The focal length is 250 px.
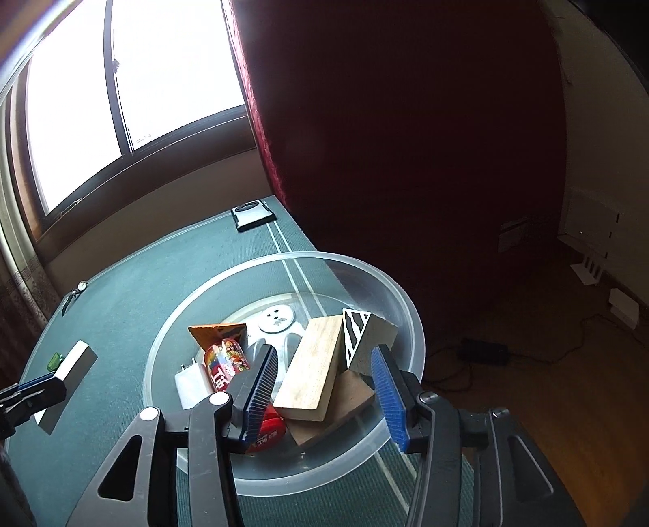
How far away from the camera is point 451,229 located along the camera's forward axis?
716 millimetres

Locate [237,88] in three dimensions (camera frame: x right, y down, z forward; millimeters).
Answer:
(-311, -693, 635)

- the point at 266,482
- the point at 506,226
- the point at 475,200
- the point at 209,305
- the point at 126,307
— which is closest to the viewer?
the point at 266,482

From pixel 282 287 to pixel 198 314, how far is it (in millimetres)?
99

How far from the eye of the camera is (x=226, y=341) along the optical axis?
186 mm

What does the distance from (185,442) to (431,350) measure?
1027 mm

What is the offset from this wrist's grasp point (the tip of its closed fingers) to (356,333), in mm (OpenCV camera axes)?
(20, -3, 44)

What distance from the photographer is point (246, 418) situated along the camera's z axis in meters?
0.074

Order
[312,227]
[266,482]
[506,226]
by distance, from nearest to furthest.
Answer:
[266,482] → [312,227] → [506,226]

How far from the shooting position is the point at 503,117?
58.3cm

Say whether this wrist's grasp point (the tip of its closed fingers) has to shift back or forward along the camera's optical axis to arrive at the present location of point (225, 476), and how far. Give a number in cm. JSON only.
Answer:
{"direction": "back", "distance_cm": 8.2}

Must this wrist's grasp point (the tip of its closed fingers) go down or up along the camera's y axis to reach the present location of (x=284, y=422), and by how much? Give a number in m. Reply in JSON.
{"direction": "down", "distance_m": 0.050}

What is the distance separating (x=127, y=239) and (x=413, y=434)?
915 mm

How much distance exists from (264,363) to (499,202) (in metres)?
1.005

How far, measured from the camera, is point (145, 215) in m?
0.626

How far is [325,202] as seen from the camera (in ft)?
1.795

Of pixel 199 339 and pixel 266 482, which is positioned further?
pixel 199 339

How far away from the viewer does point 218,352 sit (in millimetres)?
177

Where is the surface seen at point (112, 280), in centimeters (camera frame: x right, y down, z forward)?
(-48.8, -1.3, 42.0)

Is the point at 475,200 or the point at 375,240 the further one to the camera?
the point at 475,200

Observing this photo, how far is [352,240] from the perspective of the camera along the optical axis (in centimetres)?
61.6

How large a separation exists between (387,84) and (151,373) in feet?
2.239

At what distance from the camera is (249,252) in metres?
0.367

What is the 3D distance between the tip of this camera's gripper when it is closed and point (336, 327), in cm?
6.2

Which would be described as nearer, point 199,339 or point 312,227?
point 199,339

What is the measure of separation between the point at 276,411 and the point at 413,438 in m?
0.102

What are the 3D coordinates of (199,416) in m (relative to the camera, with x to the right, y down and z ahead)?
(-0.042, 0.044, 0.068)
